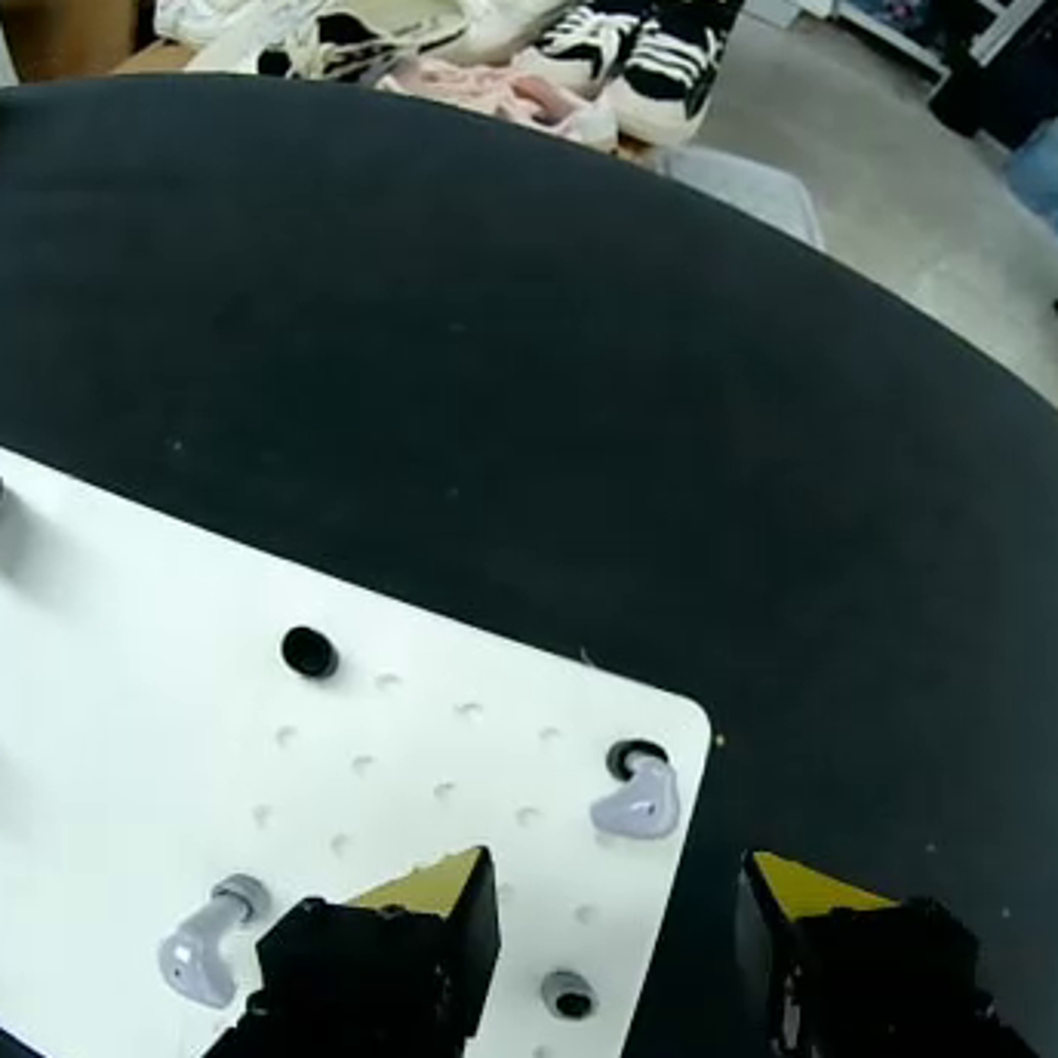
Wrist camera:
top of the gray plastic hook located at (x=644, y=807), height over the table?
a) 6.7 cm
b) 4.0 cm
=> b
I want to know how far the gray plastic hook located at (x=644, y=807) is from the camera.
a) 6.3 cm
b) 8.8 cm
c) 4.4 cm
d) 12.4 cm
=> d
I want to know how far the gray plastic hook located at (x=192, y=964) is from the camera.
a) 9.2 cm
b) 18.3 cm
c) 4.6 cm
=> a
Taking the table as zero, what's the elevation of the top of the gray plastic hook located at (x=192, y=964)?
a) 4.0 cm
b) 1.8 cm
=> a
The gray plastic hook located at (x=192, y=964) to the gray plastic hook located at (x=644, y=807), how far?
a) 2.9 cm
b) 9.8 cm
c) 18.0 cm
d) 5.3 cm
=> b
